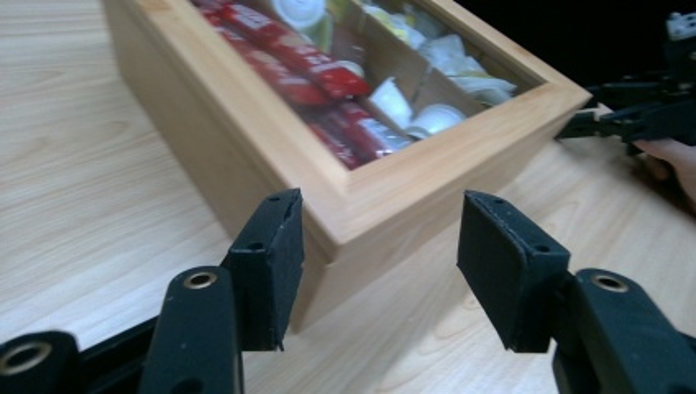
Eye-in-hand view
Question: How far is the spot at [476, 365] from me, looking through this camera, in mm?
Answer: Around 196 mm.

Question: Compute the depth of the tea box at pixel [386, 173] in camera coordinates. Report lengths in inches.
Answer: It's roughly 5.5 in from the lens.

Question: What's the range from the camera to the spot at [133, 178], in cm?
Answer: Maybe 20.9 cm.

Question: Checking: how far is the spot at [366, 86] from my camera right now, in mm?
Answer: 191 mm.

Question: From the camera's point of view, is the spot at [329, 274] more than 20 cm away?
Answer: No.

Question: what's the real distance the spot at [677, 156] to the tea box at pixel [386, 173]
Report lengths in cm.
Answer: Looks like 33.6 cm.

